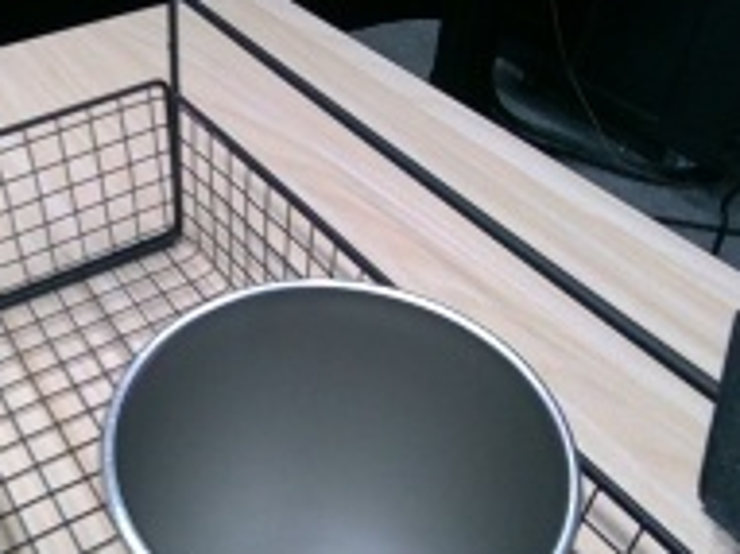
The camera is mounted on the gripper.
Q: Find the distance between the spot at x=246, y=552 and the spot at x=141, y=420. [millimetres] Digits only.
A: 82
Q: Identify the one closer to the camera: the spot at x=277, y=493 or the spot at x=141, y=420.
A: spot at x=141, y=420
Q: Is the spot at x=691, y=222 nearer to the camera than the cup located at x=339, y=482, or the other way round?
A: cup located at x=339, y=482
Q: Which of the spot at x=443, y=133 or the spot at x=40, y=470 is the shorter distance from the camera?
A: spot at x=40, y=470
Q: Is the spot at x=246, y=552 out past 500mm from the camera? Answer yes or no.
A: no
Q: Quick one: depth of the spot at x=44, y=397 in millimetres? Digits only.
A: 293
